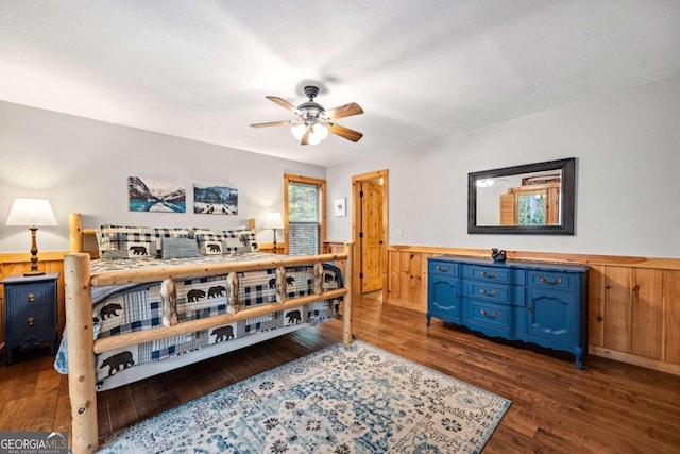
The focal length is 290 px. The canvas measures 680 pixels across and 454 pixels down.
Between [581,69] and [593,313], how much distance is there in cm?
211

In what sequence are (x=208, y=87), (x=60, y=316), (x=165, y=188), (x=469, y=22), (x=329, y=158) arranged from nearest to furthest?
(x=469, y=22), (x=208, y=87), (x=60, y=316), (x=165, y=188), (x=329, y=158)

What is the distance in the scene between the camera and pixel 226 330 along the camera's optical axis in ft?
6.75

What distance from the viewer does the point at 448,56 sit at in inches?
78.0

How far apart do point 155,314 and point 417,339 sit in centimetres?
239

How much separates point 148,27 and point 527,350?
12.8 feet

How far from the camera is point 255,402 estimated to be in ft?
6.34

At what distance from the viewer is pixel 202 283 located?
196 centimetres

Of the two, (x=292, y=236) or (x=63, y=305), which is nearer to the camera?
(x=63, y=305)

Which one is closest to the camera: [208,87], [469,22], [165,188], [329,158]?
[469,22]

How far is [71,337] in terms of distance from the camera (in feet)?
4.81

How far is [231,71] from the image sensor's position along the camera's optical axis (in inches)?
85.0

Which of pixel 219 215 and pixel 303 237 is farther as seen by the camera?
pixel 303 237

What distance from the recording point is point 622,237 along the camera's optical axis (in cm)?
255

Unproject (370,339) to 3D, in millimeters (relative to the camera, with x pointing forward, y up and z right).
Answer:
(2994, -1172, 315)

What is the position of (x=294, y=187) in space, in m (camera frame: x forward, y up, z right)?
(5.07, 0.69, -0.80)

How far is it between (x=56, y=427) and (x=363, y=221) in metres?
4.13

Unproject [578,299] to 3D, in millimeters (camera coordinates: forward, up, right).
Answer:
(2428, -610, 2013)

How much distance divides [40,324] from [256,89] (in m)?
2.79

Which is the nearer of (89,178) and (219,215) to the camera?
(89,178)

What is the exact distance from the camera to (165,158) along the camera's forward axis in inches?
144

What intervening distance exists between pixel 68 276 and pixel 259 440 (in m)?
1.32

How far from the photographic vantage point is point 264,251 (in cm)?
452
